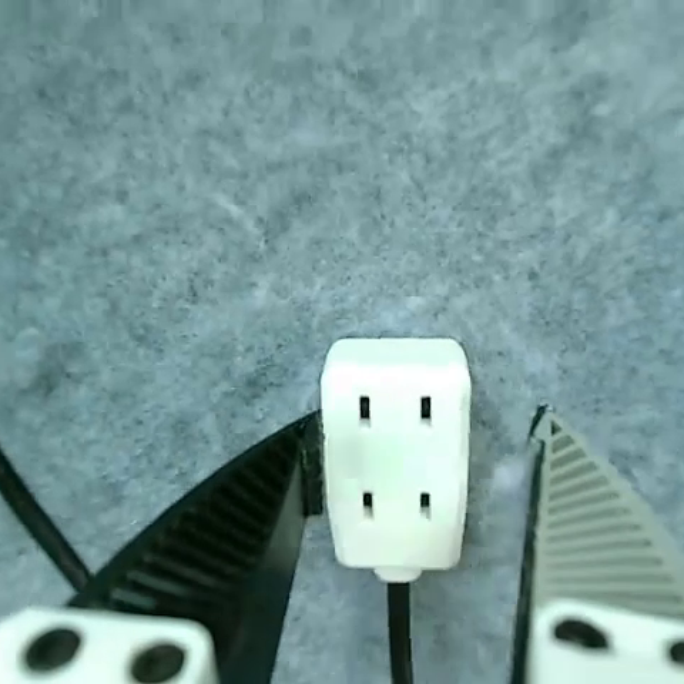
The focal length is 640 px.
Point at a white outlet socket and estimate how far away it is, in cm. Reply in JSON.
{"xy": [394, 456], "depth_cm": 13.1}
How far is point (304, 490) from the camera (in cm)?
12.3
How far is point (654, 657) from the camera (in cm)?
7.1
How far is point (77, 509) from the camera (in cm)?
16.0
